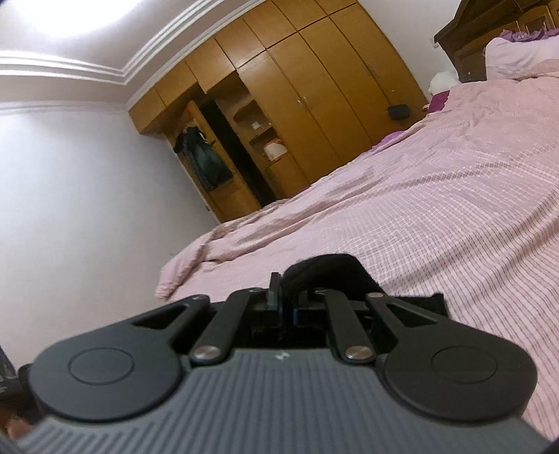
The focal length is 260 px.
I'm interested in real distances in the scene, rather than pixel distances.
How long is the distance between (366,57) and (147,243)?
298.9 centimetres

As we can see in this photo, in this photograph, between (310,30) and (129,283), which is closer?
(129,283)

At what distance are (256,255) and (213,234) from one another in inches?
14.66

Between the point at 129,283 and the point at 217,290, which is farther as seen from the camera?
the point at 129,283

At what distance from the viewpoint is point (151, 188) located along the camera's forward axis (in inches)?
103.63

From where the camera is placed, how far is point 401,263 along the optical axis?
0.389 metres

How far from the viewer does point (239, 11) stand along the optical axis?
87.40 inches

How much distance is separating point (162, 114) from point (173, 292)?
2.605 m

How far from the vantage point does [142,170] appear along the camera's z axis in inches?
102.38

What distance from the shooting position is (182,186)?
3.199 metres

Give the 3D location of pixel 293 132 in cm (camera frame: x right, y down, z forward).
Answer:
(7.9, -94.0, 270.7)

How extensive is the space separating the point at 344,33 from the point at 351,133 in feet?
3.858

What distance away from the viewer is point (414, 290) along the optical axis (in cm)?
32.2

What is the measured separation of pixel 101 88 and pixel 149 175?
123.4 cm

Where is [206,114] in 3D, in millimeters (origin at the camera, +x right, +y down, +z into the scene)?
(-1035, -1351, 3062)

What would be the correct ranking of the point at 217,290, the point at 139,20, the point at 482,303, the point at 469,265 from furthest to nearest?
1. the point at 139,20
2. the point at 217,290
3. the point at 469,265
4. the point at 482,303

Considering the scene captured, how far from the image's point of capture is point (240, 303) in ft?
0.282

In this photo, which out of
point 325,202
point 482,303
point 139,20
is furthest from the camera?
point 139,20

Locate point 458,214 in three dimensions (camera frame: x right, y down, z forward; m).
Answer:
(0.311, -0.007, 0.390)

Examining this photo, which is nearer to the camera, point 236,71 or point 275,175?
point 236,71

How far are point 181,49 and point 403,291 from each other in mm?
3264

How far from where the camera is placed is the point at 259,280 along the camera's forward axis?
0.695 metres

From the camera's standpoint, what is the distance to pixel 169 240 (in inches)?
100.35
